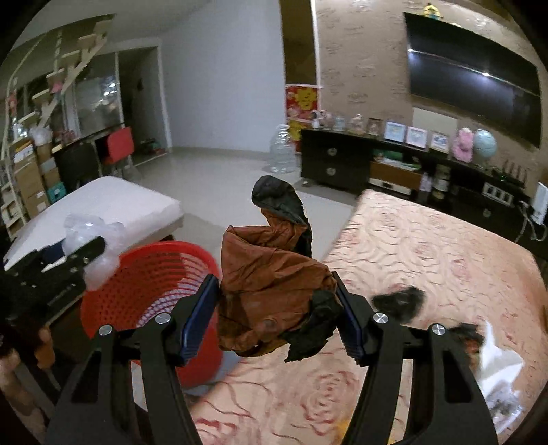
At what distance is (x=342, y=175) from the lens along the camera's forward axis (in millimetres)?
1352

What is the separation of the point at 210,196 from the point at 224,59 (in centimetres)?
171.8

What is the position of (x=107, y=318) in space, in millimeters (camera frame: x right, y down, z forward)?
(-247, 139, 223)

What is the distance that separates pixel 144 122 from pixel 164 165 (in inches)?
75.25

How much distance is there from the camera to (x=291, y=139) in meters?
1.78

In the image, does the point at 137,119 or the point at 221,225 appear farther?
the point at 137,119

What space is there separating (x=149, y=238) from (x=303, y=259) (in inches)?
20.15

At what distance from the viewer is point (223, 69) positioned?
6.317 feet

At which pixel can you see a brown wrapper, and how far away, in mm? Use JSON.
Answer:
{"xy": [270, 274], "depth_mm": 95}

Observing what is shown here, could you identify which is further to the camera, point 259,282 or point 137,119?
point 137,119

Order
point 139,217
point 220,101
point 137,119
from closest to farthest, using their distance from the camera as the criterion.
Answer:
point 139,217, point 220,101, point 137,119

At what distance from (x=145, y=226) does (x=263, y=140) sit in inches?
75.93

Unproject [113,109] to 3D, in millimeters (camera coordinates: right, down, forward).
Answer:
(-2478, -1822, 2232)

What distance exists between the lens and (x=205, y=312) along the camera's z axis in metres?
0.09

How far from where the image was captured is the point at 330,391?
0.17 meters

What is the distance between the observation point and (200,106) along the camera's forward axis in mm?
2423

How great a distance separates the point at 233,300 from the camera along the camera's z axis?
0.329 feet

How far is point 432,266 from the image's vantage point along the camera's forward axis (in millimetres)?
309
